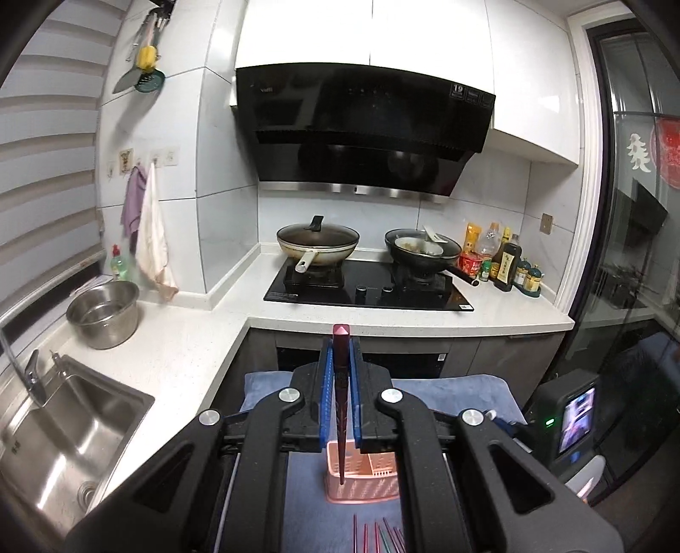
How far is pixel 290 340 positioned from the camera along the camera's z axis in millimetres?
818

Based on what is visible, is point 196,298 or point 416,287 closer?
point 196,298

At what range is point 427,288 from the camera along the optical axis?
3.310 ft

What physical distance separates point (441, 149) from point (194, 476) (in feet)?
3.612

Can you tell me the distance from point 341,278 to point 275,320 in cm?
35.4

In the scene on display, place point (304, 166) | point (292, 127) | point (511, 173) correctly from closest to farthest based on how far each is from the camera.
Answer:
point (292, 127) → point (304, 166) → point (511, 173)

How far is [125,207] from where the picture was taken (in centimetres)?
59.5

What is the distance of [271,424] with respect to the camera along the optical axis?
6.3cm

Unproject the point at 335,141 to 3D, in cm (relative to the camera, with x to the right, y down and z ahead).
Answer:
(-2.0, -53.3, 94.5)

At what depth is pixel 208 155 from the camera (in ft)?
2.156

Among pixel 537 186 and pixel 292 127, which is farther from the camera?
pixel 537 186

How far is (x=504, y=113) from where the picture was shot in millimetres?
672

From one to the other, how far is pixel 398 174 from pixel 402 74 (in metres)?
0.472

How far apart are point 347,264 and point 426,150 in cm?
62.5

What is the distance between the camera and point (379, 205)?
1.225 meters

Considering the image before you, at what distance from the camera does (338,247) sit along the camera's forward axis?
0.922 metres

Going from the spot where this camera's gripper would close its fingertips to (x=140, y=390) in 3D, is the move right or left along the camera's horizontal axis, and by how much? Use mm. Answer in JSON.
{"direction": "left", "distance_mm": 456}

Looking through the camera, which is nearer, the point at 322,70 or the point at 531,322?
the point at 322,70

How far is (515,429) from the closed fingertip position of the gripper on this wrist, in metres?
0.250

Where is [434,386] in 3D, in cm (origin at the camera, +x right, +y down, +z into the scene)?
(24.8, 29.1, 61.4)

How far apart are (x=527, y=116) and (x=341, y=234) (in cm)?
90.5

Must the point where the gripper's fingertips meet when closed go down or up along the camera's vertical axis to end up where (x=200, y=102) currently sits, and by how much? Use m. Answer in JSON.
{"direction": "up", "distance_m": 0.521}

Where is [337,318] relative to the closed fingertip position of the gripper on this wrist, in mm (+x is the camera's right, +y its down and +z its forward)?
(-9, 97, 672)

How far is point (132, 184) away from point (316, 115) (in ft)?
2.123

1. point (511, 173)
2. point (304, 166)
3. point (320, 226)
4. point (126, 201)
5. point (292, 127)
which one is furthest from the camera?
point (511, 173)

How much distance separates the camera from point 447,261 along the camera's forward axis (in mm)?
898

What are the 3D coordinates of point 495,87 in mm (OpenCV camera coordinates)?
(559, -680, 632)
